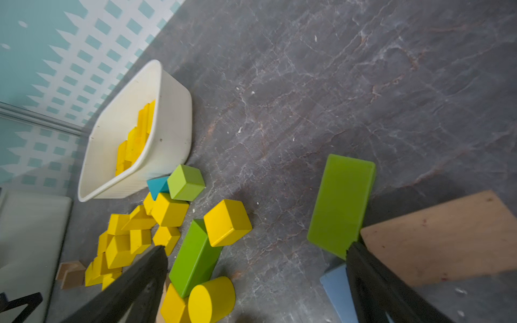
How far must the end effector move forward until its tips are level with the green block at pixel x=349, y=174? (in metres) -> 0.037 m
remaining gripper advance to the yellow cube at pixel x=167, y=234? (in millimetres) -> 98 mm
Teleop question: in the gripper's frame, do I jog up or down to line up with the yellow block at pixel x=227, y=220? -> Down
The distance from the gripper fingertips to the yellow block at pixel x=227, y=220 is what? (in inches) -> 2.8 in
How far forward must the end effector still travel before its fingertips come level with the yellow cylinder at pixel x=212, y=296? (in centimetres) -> 2.5 cm
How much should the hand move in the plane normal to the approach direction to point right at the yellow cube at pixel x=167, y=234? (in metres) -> Left 0.109 m / down 0.095 m
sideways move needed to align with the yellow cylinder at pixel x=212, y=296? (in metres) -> Left 0.036 m
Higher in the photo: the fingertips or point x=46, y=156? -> Point x=46, y=156
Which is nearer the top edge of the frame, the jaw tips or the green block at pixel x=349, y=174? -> The green block at pixel x=349, y=174
